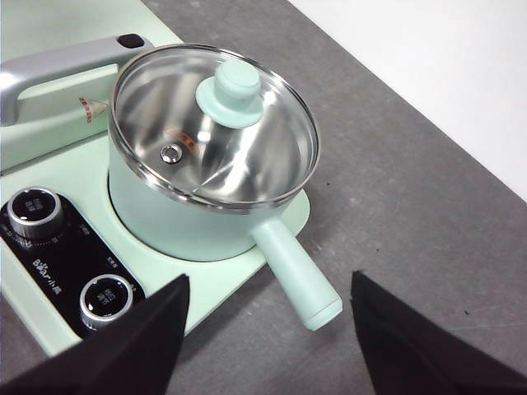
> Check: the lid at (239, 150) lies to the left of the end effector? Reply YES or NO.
YES.
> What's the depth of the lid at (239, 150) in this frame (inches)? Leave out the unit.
12.4
